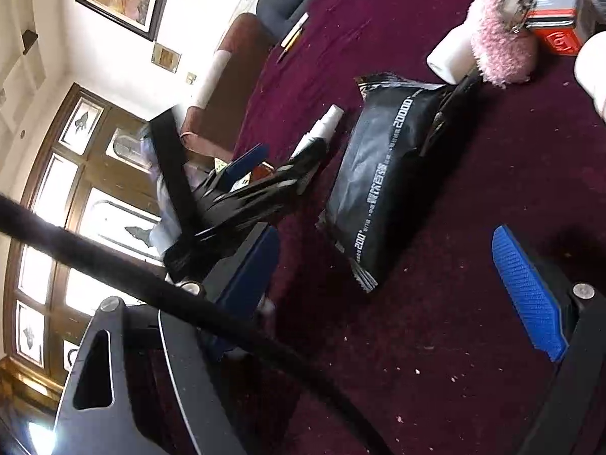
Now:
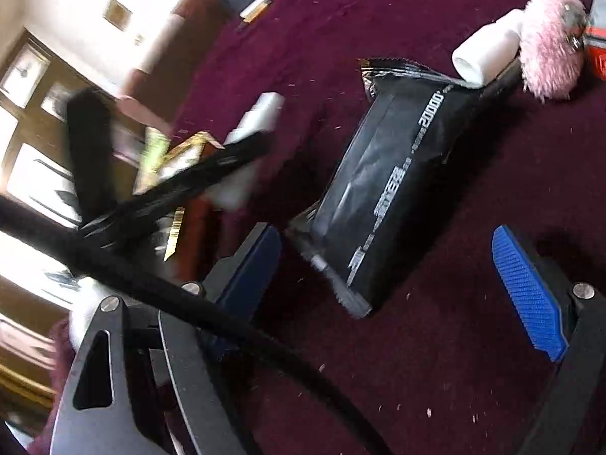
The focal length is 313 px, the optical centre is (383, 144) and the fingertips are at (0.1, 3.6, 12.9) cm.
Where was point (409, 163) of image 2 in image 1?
[389, 159]
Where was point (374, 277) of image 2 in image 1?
[376, 256]
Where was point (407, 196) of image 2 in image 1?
[392, 185]
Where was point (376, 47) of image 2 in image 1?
[384, 62]
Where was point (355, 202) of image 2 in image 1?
[353, 195]
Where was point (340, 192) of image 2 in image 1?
[343, 189]
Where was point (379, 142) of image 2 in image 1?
[365, 145]
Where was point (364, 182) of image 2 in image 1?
[357, 178]
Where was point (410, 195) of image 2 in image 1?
[395, 184]
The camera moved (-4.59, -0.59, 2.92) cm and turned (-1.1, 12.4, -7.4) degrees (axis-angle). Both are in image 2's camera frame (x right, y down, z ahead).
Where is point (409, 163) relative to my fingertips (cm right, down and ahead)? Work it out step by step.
Match in image 1: (389, 159)
Lens distortion: small
Corrected for the turn = (389, 159) rotated by (1.1, -12.4, 7.4) degrees = (319, 149)
Disparity in x = 319 - 409 = -90 px
Pixels from centre = 319 - 383 = -64 px
Depth = (focal length * move right - pixels from centre * move ahead) / disparity = (313 * (-4.59) - (-64) * 2.92) / (-90) = (-1436.67 - (-186.88)) / (-90) = -1249.79 / (-90) = 13.9 cm
Right of the camera = (x - centre x) * depth / focal length = (409 - 383) * 13.9 / 313 = 1.2 cm
Down from the camera = (y - centre y) * depth / focal length = (163 - 144) * 13.9 / 313 = 0.8 cm
Offset = (right, down, depth) - fingertips = (1.2, 0.8, 13.9) - (0.1, 3.6, 12.9) = (1.1, -2.8, 1.0) cm
Between the fingers? no
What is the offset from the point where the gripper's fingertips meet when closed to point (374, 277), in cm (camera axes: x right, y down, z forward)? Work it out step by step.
Match in image 1: (376, 256)
Lens distortion: small
Corrected for the turn = (376, 256) rotated by (1.1, -12.4, 7.4) degrees = (293, 247)
Disparity in x = 293 - 374 = -81 px
Pixels from centre = 293 - 383 = -90 px
Depth = (focal length * move right - pixels from centre * move ahead) / disparity = (313 * (-4.59) - (-90) * 2.92) / (-81) = (-1436.67 - (-262.8)) / (-81) = -1173.87 / (-81) = 14.5 cm
Right of the camera ~ -0.4 cm
Down from the camera ~ 6.6 cm
Offset = (right, down, depth) - fingertips = (-0.4, 6.6, 14.5) - (0.1, 3.6, 12.9) = (-0.5, 3.0, 1.6) cm
Between the fingers? no
